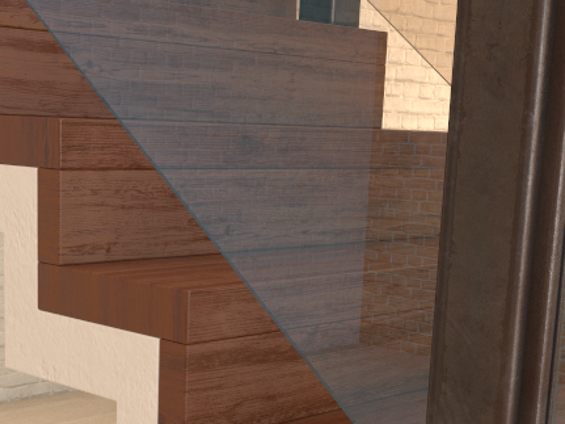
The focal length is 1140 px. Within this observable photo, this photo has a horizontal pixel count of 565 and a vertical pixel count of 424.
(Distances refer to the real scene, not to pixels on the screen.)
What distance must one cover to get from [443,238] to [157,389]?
1.49 ft

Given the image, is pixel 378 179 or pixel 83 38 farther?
pixel 83 38

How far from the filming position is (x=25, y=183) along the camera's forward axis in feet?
5.09

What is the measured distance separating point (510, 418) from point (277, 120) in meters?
0.44

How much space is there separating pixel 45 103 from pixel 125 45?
347 mm

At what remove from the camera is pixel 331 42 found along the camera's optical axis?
1248 millimetres

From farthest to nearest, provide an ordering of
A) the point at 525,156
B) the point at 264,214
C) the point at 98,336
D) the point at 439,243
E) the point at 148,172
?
the point at 148,172
the point at 98,336
the point at 264,214
the point at 439,243
the point at 525,156

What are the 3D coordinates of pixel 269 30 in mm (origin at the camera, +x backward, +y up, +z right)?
(-1307, 197, -15)

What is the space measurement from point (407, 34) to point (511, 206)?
23 cm

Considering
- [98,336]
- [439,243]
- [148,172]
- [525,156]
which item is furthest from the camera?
[148,172]

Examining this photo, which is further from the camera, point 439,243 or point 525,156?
point 439,243

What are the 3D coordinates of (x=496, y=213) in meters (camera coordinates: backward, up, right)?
(-1.07, 0.00, 0.20)

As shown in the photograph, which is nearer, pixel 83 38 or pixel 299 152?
pixel 299 152

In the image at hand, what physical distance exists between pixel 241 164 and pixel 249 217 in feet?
0.20

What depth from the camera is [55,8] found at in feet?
5.15

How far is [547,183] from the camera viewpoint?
1056 millimetres

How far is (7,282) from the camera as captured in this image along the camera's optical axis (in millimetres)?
1593

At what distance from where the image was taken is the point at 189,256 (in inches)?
66.1

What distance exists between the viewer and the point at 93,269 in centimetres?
149

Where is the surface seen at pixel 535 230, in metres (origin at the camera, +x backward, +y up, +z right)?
(-1.06, -0.02, 0.23)

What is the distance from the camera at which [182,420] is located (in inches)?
53.3

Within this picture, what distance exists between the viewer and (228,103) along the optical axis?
1353 mm

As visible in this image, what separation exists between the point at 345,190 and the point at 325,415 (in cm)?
42
